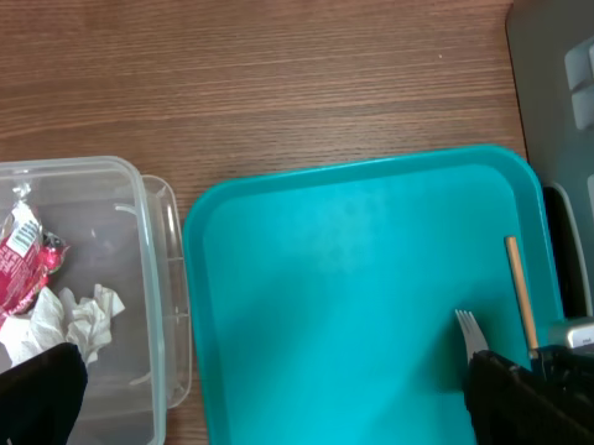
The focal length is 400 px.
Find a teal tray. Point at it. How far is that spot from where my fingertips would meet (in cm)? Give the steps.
Where the fingertips would meet: pixel (273, 365), depth ≈ 9.5 cm
Teal tray: pixel (343, 252), depth ≈ 34.2 cm
Ahead = object depth - fingertip depth = 34.2 - 9.5 = 24.7 cm
Right of the fingertips ≈ 5.7 cm
Down from the fingertips ≈ -0.9 cm
Straight-line distance = √(ahead² + right² + down²) = √(24.7² + 5.7² + (-0.9)²) = 25.4 cm
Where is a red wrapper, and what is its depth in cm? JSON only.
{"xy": [1, 278], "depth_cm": 29.7}
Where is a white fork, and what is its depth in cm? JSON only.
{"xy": [472, 333], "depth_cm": 33.4}
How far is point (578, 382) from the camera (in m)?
0.22
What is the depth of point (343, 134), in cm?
35.1
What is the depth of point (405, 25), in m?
0.36
